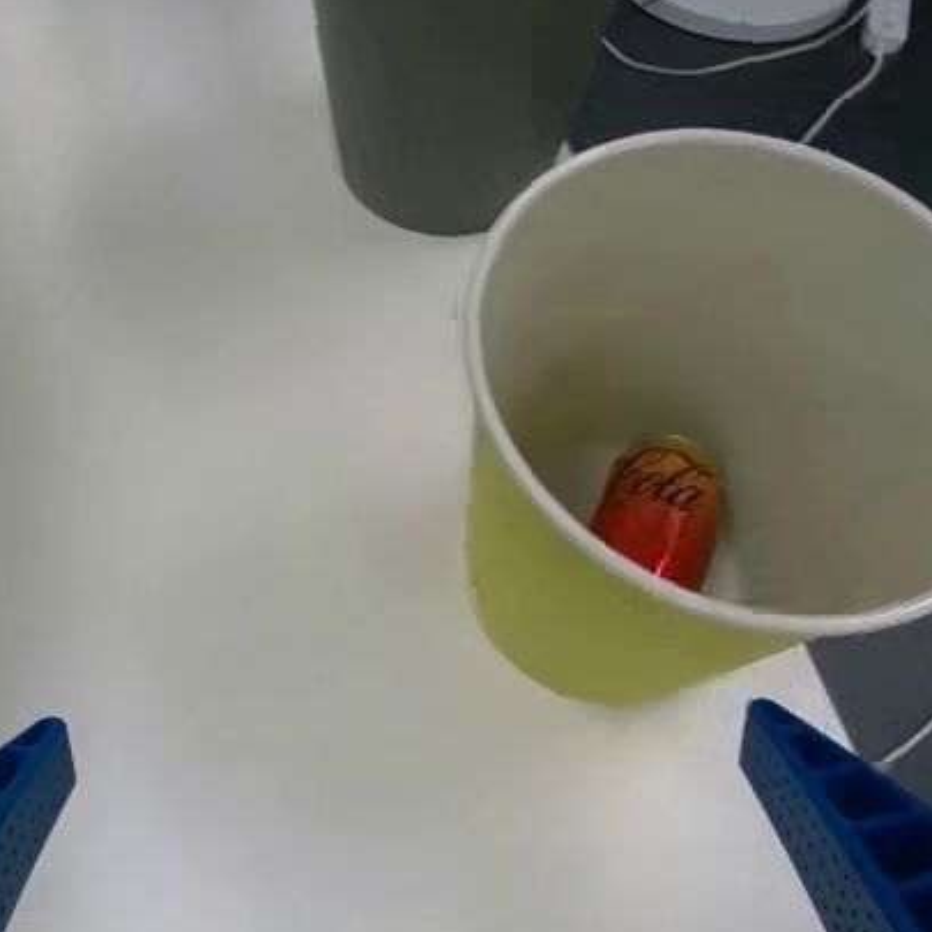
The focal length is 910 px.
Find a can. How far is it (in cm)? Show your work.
Position in the image: (657, 507)
Edges: (609, 481), (718, 530)
Span in pixels = √((718 − 609)² + (530 − 481)²) = 120 px
Actual span ≈ 6.1 cm
Depth = focal length × actual span / span in pixels = 910 × 6.1 / 120 = 46.3 cm
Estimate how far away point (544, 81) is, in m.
0.514
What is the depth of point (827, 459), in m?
0.433
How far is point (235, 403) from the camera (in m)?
0.562
